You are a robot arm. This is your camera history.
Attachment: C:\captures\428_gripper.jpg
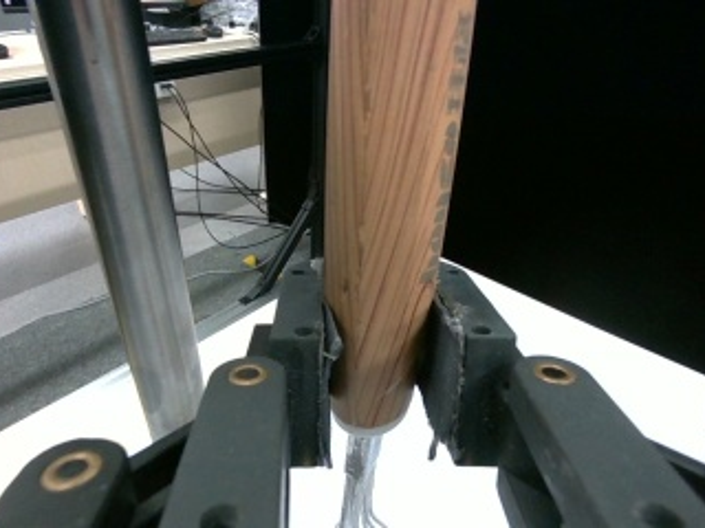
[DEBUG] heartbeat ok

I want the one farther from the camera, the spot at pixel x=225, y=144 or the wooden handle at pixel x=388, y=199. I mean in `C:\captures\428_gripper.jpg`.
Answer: The spot at pixel x=225, y=144.
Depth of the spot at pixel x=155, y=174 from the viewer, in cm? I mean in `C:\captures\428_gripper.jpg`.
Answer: 9.7 centimetres.
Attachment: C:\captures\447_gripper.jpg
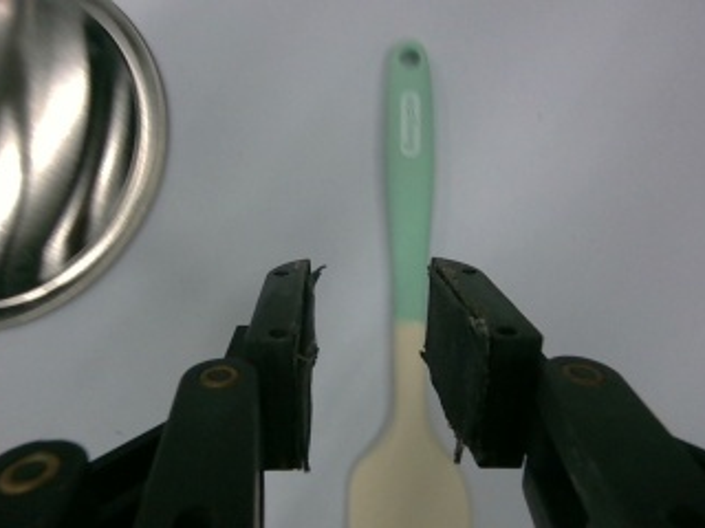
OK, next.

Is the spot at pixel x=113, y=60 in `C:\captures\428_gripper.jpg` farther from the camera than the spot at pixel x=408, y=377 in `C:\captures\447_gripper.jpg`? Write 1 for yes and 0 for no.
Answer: 0
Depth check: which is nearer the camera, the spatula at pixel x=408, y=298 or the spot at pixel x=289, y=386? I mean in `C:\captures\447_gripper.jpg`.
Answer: The spot at pixel x=289, y=386.
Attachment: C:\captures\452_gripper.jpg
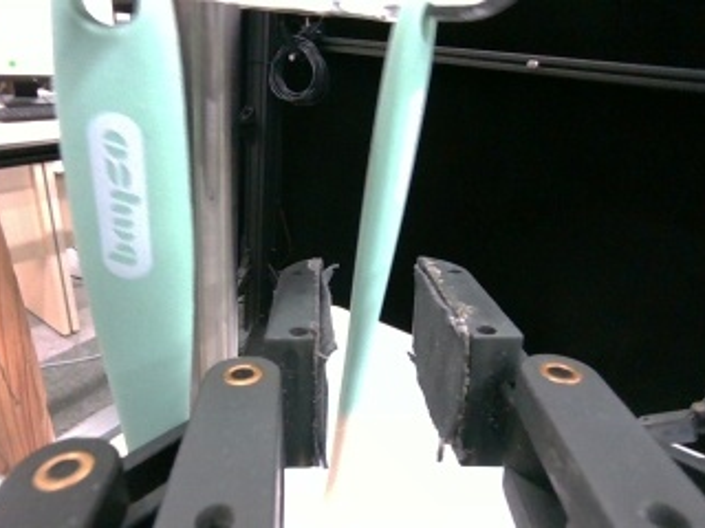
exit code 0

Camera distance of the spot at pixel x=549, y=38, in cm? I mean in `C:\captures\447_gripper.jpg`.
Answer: 18.4 centimetres.
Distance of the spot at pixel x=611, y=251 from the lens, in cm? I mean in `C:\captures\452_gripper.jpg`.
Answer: 114.3 centimetres.
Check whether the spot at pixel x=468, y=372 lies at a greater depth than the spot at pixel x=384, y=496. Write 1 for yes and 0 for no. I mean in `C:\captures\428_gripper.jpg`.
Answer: 0
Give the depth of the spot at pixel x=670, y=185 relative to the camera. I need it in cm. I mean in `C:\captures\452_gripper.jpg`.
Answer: 104.3 centimetres.
